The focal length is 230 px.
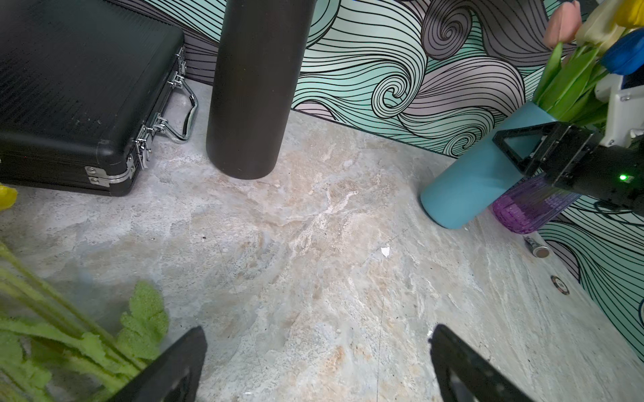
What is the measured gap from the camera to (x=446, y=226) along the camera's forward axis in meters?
0.454

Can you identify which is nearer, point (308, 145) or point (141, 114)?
point (141, 114)

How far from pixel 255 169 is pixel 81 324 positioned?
219mm

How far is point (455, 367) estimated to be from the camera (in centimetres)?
7.7

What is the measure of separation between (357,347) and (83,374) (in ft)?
0.782

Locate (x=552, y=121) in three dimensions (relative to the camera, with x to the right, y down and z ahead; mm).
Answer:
(320, -107, 307)

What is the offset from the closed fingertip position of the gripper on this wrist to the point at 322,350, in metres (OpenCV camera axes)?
(0.005, 0.093, 0.143)

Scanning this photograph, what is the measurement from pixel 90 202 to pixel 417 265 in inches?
16.88

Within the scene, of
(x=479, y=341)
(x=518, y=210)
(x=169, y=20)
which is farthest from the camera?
(x=518, y=210)

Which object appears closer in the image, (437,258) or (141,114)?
(141,114)

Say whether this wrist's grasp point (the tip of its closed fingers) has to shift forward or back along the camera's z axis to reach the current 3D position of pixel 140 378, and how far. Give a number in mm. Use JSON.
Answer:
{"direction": "back", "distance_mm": 28}

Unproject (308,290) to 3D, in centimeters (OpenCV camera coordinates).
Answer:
(-1.2, 9.6, 27.0)

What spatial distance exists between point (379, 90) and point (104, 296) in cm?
58.8

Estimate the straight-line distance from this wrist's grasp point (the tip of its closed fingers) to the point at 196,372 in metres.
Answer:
0.049

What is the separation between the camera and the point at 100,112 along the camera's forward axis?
22.3 cm

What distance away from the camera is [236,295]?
9.32 inches

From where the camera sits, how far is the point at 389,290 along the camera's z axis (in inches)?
12.40

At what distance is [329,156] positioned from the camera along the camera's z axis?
17.50 inches

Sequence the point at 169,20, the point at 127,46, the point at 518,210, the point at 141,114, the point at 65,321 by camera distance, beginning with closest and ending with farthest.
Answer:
the point at 65,321 → the point at 141,114 → the point at 127,46 → the point at 169,20 → the point at 518,210

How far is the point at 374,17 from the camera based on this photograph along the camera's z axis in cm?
43.2

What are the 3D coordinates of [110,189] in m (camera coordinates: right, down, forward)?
(-0.211, -0.015, 0.230)

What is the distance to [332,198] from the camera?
379 millimetres

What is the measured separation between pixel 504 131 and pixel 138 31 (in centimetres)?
55.9

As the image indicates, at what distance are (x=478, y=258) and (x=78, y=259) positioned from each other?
0.585 m

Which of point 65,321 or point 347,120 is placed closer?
point 65,321

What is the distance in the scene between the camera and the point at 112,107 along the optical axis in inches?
9.16

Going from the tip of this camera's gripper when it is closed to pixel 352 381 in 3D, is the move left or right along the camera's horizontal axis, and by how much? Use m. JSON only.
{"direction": "right", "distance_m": 0.035}
